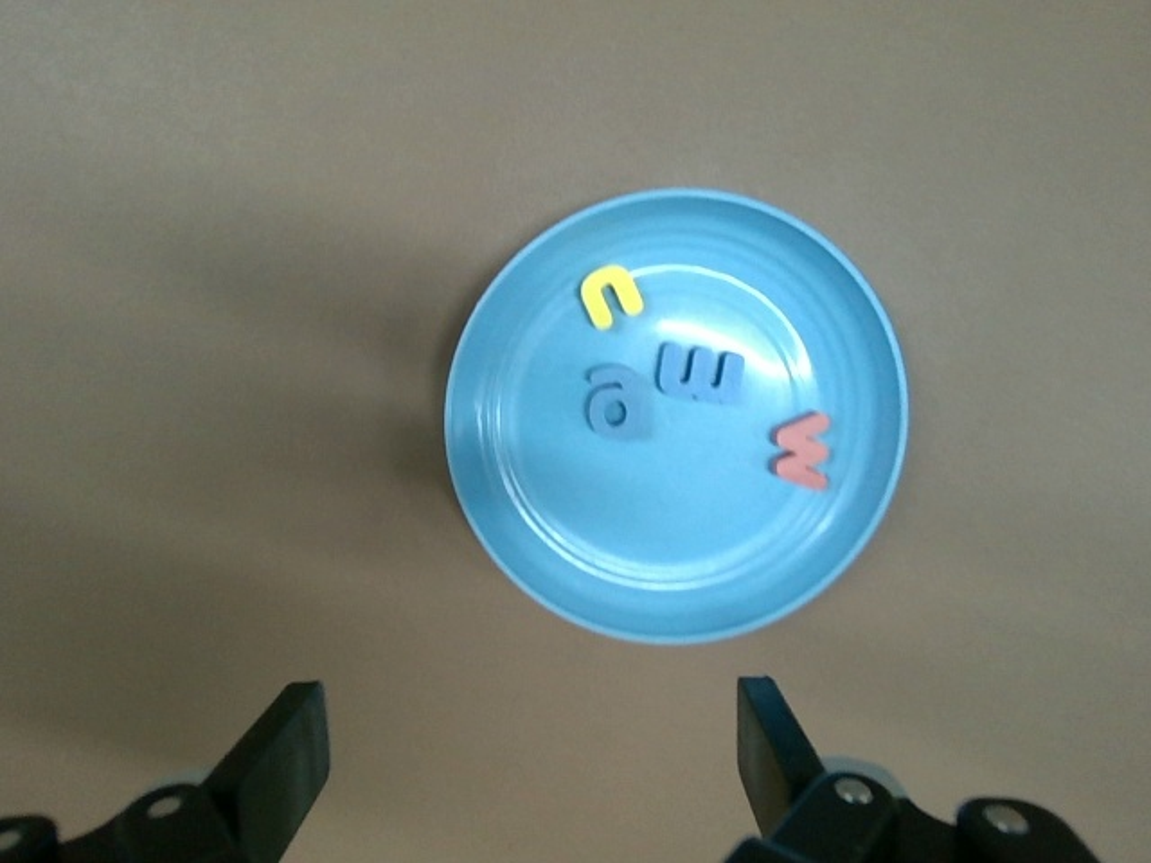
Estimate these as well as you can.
where is the small yellow u-shaped toy letter relative to the camera? answer as x, y, z in cm, using x right, y down, z forward. [1.5, -6.7, 29.6]
